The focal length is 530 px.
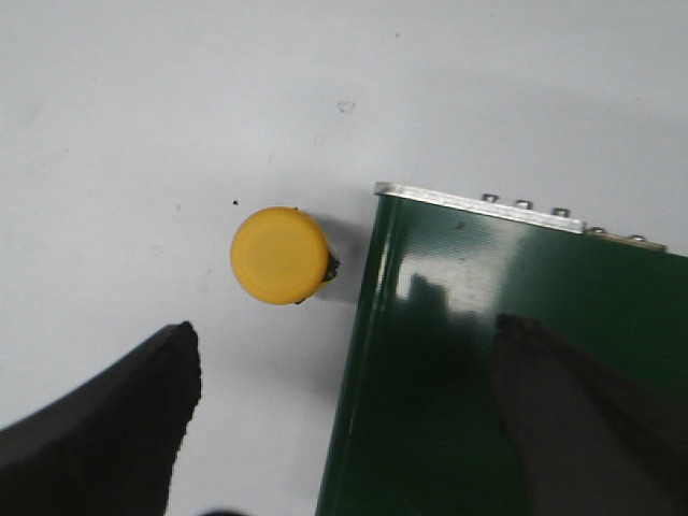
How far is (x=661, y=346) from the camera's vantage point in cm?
20.4

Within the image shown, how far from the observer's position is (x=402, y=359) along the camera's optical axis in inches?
8.18

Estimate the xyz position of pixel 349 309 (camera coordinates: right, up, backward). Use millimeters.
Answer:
(3, -39, -276)

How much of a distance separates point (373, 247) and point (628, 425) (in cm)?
14.6

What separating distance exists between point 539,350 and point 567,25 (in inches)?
9.34

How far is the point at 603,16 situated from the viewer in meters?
0.28

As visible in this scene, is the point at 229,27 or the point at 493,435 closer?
the point at 493,435

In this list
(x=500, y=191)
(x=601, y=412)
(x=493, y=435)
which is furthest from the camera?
(x=500, y=191)

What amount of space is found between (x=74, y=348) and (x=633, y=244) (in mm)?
271

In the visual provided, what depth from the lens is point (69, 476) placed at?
0.07 meters

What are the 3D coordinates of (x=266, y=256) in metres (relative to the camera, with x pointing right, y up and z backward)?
(-0.031, -0.009, -0.204)

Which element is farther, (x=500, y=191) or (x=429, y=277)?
(x=500, y=191)

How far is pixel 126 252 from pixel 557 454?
0.807ft

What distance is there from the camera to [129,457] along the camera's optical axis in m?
0.09

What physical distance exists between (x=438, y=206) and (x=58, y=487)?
165 millimetres

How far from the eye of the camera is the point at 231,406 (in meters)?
0.28

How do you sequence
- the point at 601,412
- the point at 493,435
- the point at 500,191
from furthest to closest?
the point at 500,191
the point at 493,435
the point at 601,412

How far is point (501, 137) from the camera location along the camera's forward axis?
0.28 metres

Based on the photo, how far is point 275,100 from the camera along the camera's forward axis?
0.927ft

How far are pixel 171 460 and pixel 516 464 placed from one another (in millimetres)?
149

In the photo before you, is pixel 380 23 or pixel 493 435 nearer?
pixel 493 435

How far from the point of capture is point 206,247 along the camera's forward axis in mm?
280

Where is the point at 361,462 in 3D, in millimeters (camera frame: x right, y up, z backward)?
(6, -89, -207)
